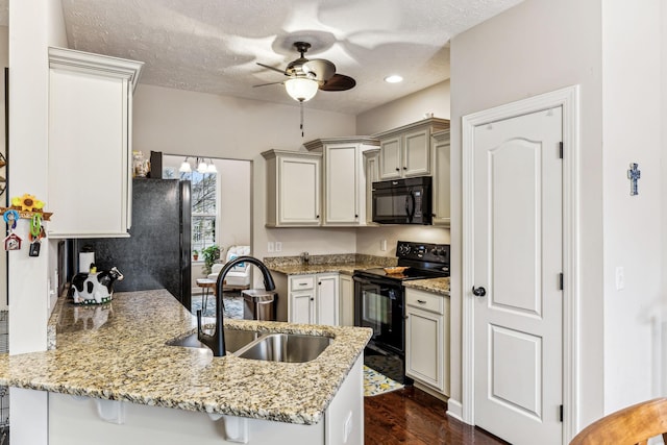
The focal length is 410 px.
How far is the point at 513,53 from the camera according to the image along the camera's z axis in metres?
2.43

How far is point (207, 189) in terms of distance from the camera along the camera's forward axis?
784 centimetres

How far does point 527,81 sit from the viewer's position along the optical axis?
2342mm

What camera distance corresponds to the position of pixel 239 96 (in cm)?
429

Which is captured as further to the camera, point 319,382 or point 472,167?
point 472,167

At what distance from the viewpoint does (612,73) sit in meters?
2.04

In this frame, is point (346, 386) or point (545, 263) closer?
point (346, 386)

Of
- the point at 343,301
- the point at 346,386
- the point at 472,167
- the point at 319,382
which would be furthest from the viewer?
the point at 343,301

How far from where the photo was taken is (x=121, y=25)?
8.80ft

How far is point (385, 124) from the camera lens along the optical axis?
15.1 feet

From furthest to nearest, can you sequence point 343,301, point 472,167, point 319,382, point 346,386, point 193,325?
point 343,301
point 472,167
point 193,325
point 346,386
point 319,382

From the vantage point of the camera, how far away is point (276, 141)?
4.57 meters

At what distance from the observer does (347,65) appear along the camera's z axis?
3406mm

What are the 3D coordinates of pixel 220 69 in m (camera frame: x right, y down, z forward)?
(-0.96, -1.30, 3.48)

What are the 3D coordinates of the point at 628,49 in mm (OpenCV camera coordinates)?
(1540, -902, 2133)

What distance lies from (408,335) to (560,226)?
1580mm

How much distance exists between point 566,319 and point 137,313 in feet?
7.62

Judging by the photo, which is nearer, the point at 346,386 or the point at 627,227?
the point at 346,386

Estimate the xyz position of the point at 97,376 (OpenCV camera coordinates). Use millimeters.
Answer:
(-768, 502, 1331)

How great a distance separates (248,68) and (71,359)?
268 centimetres

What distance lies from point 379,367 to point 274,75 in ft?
9.13

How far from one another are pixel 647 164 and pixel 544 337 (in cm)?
109

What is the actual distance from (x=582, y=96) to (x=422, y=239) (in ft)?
7.08
